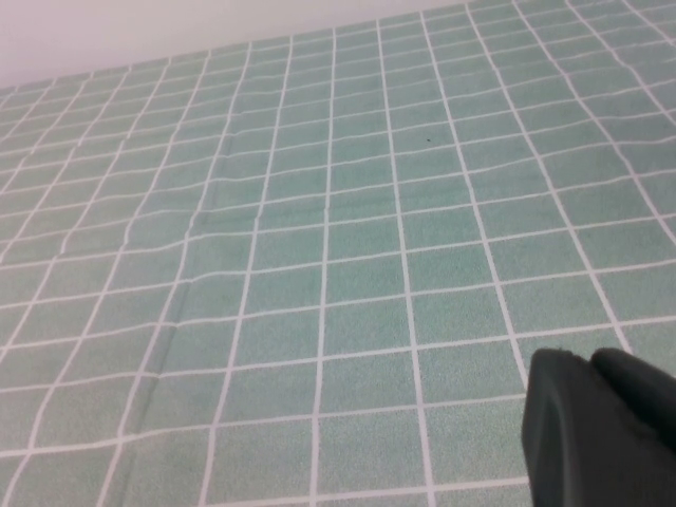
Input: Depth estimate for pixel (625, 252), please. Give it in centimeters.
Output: 35.5 cm
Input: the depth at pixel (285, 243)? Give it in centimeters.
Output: 42.5 cm
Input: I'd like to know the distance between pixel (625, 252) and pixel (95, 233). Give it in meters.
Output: 0.361 m
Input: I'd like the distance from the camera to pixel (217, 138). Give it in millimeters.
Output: 581 mm
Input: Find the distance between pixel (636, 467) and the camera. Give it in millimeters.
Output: 72 mm
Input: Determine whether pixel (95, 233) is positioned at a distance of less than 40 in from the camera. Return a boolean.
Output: True
